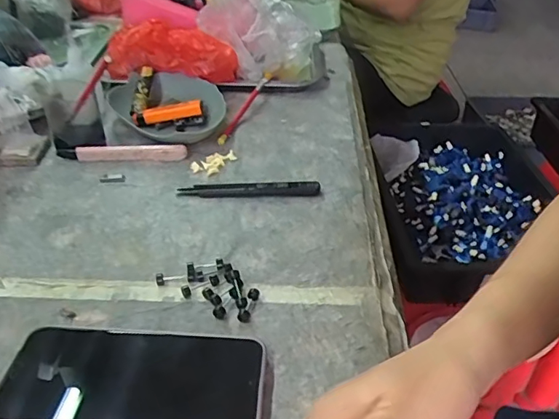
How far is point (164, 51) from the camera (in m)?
0.705
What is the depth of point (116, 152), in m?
0.578
